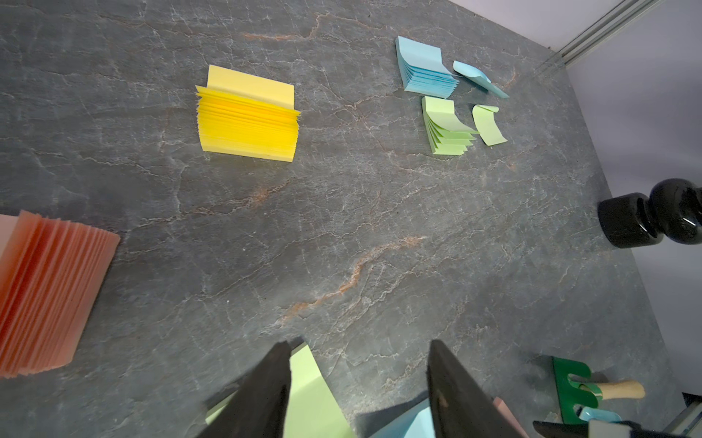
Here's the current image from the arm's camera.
**Question:** How far off is the spot at (x=539, y=89) from whoever took this picture? A rough figure will do. Write numbers in words.
**Answer:** Forty-nine centimetres.

**Question:** How far off is the spot at (x=604, y=18) from whoever took this picture? A rough figure will do. Write numbers in words.
**Answer:** Fifty-three centimetres.

**Question:** How far off is the spot at (x=188, y=120) from whoever took this picture? A rough figure will do. Write numbers in words.
**Answer:** Twenty-one centimetres.

**Question:** How far off is the spot at (x=375, y=97) from whoever took this picture? A rough figure will do. Write numbers in words.
**Answer:** Thirty-one centimetres.

**Question:** How far off is the spot at (x=558, y=157) from whoever took this picture? A rough figure will do. Write numbers in words.
**Answer:** Forty-six centimetres.

**Question:** How far off is the spot at (x=278, y=156) from whoever took this picture? A rough figure will do. Write numbers in words.
**Answer:** Twenty-three centimetres.

